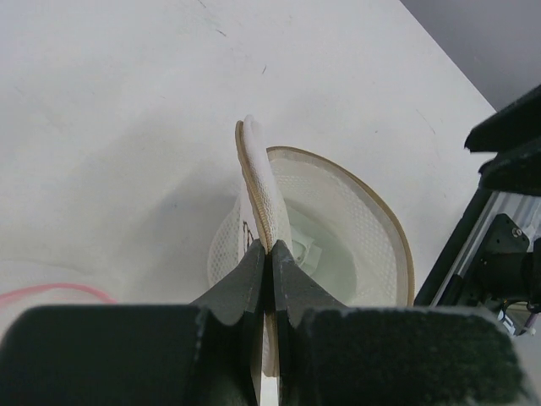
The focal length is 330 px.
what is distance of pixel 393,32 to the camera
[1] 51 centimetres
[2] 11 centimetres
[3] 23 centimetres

[1] 51 centimetres

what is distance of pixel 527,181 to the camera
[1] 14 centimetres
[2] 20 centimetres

[1] 14 centimetres

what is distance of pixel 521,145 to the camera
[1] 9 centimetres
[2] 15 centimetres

[2] 15 centimetres

